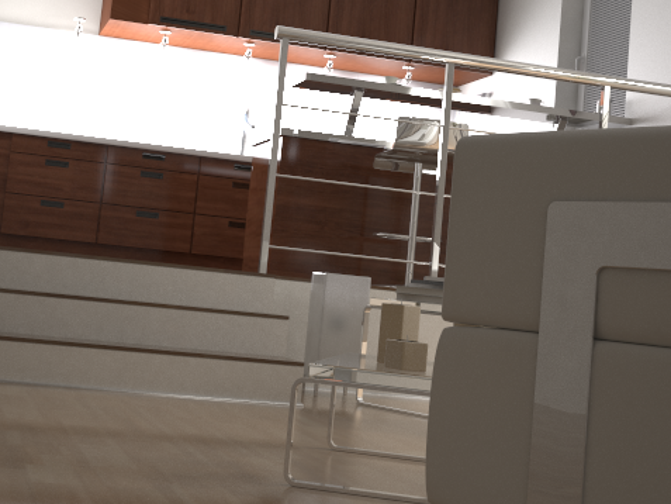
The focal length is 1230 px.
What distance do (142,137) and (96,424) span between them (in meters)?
5.53

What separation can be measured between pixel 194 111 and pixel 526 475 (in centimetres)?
764

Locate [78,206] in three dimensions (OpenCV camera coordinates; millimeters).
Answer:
(-1647, -291, 7792)

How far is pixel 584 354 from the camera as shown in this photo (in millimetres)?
1177

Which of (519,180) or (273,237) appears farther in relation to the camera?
(273,237)

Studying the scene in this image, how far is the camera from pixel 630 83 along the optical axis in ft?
18.5

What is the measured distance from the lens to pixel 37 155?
7711 millimetres

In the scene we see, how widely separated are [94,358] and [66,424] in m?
1.02

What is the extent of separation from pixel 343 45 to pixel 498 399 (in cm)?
411

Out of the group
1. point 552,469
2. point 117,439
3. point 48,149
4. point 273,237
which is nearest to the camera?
point 552,469

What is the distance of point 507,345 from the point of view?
4.10 ft

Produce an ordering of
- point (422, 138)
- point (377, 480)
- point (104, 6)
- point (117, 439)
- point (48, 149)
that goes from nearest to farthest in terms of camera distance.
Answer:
point (377, 480)
point (117, 439)
point (422, 138)
point (48, 149)
point (104, 6)

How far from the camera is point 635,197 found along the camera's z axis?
3.79 feet

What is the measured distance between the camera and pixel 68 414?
11.0 ft

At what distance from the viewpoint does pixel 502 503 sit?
124 cm

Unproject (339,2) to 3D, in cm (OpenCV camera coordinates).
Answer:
(3, -171, 833)

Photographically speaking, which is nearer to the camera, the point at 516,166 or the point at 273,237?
the point at 516,166

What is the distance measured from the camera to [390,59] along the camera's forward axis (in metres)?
8.45

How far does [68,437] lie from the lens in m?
2.91

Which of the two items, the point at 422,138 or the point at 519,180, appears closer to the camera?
the point at 519,180

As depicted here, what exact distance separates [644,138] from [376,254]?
5458mm

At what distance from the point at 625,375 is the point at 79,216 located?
6.92 m

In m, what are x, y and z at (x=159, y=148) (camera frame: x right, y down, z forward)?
(-1.14, -0.67, 7.92)
